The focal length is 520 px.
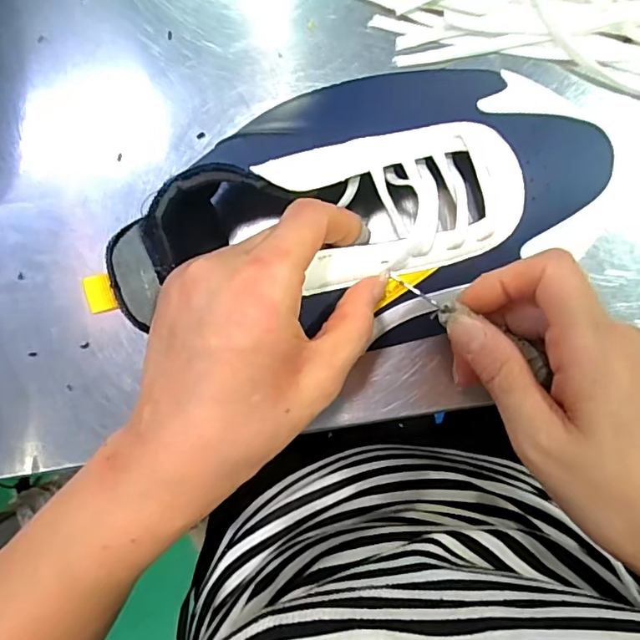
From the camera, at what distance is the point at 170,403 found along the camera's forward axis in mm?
189

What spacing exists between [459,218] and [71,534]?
209 millimetres

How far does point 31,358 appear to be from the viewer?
0.320 meters

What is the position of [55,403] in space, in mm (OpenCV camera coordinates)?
(-163, 52, 319)

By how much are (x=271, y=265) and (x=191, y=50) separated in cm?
19.3

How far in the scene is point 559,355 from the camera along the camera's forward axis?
190mm

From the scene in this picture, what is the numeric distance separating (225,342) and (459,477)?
226 millimetres

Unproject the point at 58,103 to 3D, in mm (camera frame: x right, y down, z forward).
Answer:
(-157, -130, 309)

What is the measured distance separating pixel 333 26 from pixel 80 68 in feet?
0.503

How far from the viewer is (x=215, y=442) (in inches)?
7.24

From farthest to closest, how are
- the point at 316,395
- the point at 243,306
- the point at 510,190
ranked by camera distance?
the point at 510,190 > the point at 316,395 > the point at 243,306

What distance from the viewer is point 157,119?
1.002 feet

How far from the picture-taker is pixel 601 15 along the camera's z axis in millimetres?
268

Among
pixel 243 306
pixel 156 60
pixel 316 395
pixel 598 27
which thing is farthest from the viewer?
pixel 156 60

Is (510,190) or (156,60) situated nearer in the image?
(510,190)

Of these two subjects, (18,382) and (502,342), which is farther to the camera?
(18,382)

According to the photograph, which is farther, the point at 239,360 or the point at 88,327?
the point at 88,327

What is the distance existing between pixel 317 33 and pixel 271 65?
31 millimetres

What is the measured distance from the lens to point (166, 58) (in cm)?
30.4

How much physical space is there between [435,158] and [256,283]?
115 millimetres

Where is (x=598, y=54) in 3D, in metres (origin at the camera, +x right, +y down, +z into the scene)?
(0.146, -0.139, 0.271)

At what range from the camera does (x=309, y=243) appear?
0.629 feet

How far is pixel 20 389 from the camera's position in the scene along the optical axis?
32.4cm
